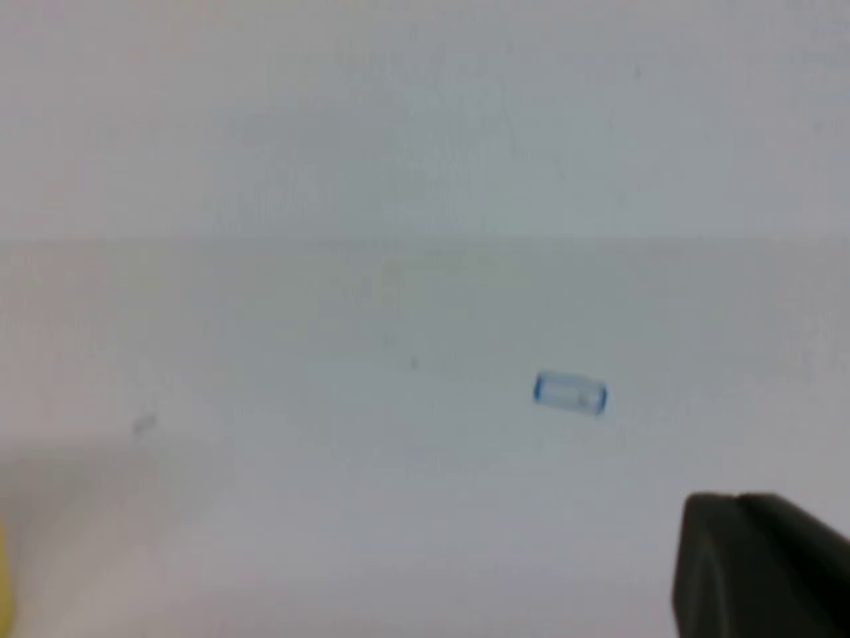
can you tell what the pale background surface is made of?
Not for sure, looks smooth and whitish
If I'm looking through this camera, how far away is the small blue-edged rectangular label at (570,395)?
Approximately 449 mm.
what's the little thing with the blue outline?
Unclear, a small pale rectangle with blue edges
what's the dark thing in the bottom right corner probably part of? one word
Gripper
